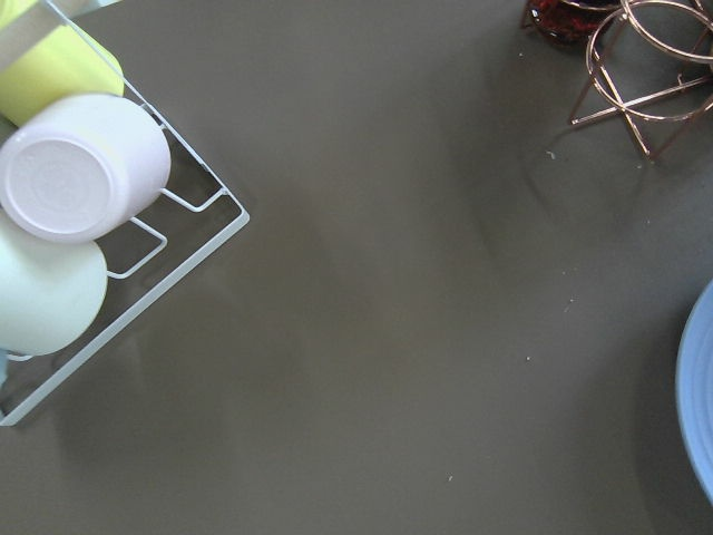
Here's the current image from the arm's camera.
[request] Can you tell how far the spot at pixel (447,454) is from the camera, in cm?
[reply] 34 cm
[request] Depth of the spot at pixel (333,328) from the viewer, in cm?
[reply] 36 cm
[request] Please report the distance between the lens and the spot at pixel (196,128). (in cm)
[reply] 41 cm
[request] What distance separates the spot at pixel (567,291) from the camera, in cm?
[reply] 35 cm
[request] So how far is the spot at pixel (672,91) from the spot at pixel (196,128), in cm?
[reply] 36 cm
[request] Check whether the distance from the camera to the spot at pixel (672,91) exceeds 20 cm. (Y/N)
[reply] Y
